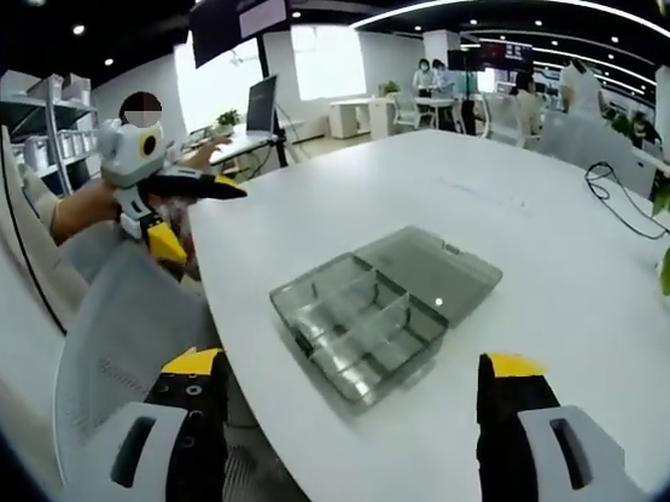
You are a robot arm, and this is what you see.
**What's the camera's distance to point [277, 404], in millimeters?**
about 213 mm

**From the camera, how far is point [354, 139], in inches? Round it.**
about 171 in

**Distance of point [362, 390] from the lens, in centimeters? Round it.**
about 18 cm

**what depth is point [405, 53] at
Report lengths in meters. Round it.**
about 4.62 m

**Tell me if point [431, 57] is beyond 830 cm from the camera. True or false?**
false

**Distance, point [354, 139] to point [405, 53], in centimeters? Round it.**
about 300 cm

